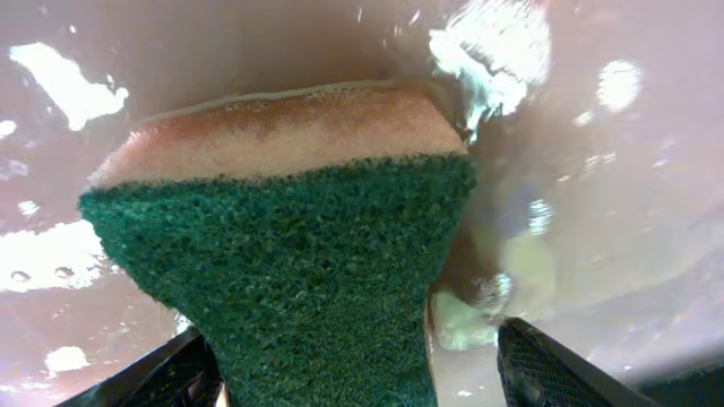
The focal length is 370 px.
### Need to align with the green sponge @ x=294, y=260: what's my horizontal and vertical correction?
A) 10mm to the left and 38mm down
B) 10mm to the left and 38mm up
B

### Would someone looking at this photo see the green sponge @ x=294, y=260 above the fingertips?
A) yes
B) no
A

